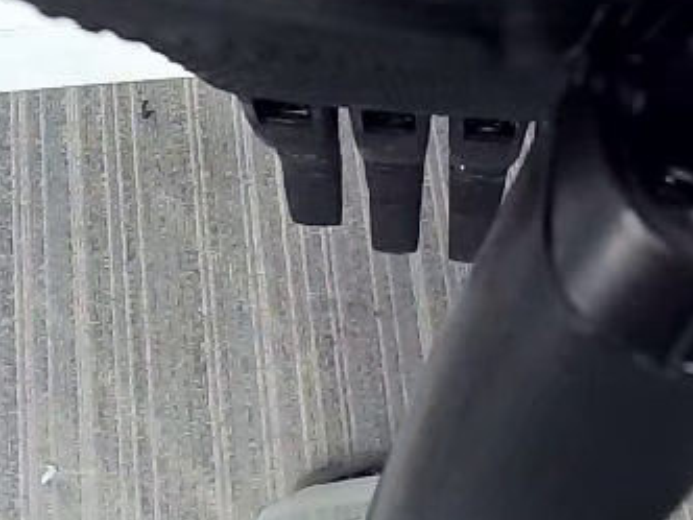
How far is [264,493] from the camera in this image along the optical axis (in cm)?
58.7

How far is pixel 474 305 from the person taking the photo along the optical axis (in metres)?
0.064

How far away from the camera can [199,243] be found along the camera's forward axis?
64.4 cm

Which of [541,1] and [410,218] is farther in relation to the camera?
[410,218]

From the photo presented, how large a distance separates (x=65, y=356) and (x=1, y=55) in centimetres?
27.8

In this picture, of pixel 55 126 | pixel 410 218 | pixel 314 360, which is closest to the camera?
pixel 410 218

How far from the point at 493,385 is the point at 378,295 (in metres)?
0.553

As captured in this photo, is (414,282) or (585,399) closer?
(585,399)

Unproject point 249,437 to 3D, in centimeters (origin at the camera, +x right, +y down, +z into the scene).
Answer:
(-8.3, 15.9, 59.9)

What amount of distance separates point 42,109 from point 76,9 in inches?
27.27

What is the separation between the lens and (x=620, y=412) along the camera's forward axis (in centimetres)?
5.5

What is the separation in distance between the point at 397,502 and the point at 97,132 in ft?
2.172

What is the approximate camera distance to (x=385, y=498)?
3.41 inches

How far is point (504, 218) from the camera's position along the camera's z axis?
0.063 metres

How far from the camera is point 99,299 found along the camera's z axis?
64.2 cm

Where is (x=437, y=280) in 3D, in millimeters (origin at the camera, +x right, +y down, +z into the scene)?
(88, 21, 611)

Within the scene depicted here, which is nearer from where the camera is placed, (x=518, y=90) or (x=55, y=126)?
(x=518, y=90)

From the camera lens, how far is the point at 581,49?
0.053 meters

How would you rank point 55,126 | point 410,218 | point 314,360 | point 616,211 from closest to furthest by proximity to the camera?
point 616,211 < point 410,218 < point 314,360 < point 55,126

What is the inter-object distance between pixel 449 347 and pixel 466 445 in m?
0.011

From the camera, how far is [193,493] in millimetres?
594

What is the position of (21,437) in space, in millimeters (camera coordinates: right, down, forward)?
(-268, 152, 619)
